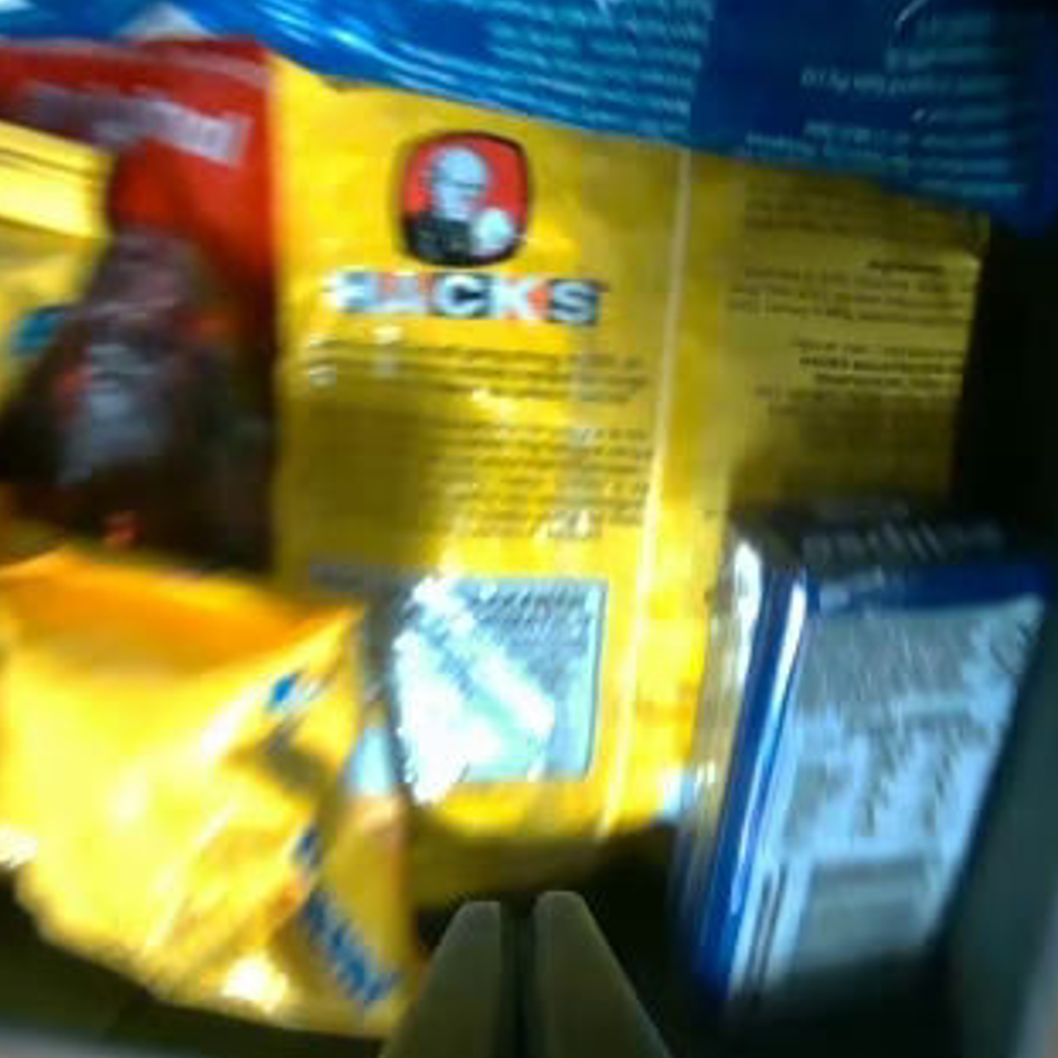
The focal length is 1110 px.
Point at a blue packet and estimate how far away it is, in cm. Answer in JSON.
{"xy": [879, 593], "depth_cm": 13.6}
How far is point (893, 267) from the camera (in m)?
0.140
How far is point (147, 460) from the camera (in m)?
0.157
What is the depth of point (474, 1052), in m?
0.068
